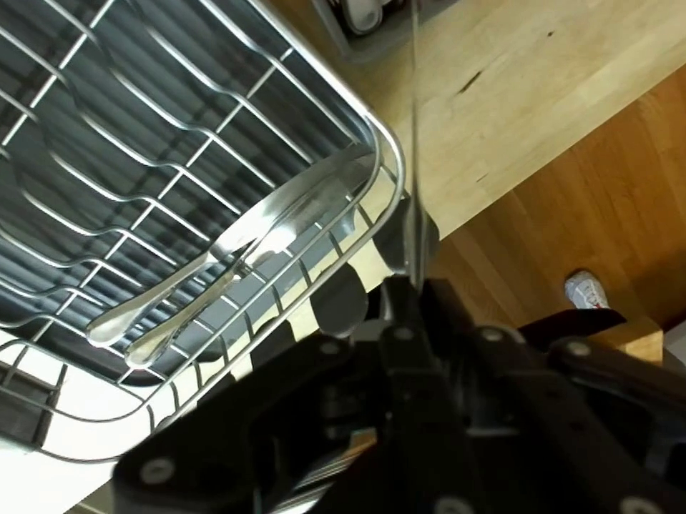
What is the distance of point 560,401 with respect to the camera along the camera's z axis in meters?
0.10

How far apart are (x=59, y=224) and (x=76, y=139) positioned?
63mm

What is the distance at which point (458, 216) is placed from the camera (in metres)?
0.47

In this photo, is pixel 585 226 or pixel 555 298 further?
pixel 555 298

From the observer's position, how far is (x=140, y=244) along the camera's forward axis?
1.212ft

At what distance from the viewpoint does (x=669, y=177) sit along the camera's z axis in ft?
5.33

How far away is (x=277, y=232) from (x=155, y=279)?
0.332 feet

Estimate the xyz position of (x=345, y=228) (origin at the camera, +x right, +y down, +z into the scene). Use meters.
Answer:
(0.001, -0.020, 0.373)

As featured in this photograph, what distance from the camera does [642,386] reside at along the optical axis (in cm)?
11.0

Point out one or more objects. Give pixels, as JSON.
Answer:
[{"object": "knife", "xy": [415, 129]}]

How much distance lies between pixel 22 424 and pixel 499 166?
417 mm

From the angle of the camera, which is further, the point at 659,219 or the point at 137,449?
the point at 659,219

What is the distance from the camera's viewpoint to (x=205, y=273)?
0.38 m

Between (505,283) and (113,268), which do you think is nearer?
(113,268)

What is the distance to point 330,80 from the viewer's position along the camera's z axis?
0.912 ft

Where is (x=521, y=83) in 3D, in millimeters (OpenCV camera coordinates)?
(139, -135, 418)

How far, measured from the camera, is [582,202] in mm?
1598

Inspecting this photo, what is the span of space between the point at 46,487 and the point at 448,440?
57.6 cm
